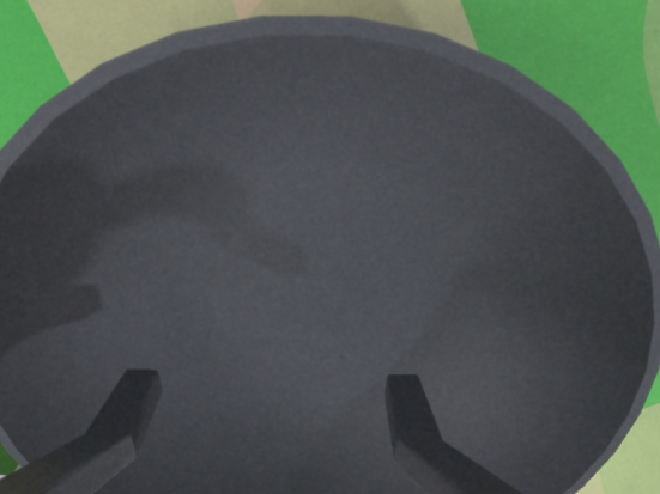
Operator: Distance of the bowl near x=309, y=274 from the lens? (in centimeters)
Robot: about 14.8 cm
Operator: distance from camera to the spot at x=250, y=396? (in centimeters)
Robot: about 17.0 cm
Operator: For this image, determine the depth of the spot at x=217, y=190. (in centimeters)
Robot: about 13.4 cm
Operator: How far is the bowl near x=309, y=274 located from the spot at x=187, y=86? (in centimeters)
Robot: about 7.1 cm
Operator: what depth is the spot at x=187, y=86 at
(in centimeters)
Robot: about 9.8 cm
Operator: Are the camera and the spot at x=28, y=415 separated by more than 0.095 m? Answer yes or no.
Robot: yes
